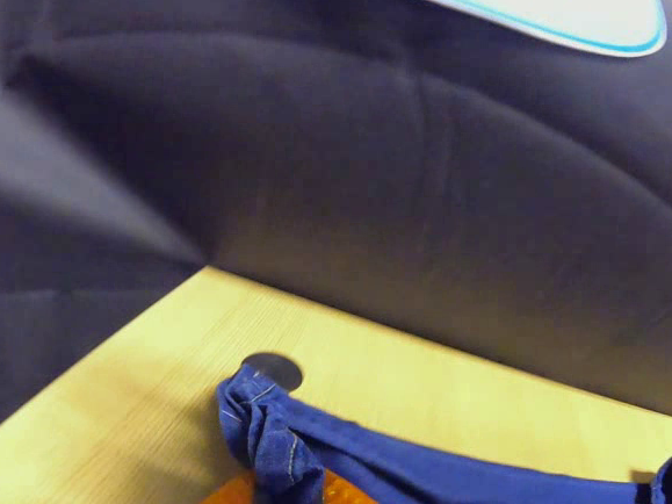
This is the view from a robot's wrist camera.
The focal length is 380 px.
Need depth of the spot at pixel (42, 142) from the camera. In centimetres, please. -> 27.0 cm or so.
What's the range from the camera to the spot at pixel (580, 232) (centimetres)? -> Approximately 23.3 cm.
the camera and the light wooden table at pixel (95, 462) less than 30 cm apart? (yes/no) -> Yes.
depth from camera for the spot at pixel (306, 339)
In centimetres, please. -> The camera is 31.4 cm from the spot at pixel (306, 339).
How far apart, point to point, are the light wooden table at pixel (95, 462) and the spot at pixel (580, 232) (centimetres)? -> 36.9 cm or so.
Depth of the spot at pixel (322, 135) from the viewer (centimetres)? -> It's roughly 24.8 cm from the lens.
